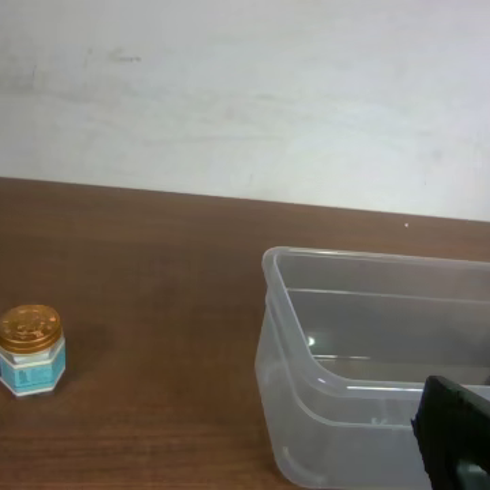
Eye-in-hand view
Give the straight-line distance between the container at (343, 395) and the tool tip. Approximately 14.1 centimeters
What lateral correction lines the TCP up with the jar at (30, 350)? Left: 11.1 centimeters
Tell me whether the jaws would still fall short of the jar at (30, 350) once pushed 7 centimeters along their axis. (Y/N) Y
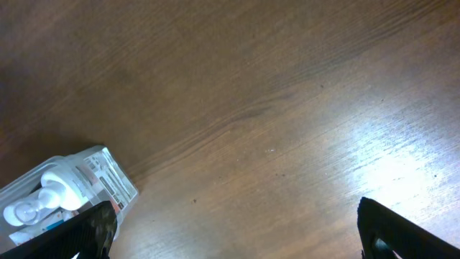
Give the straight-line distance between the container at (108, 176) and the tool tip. Approximately 31.4 centimeters
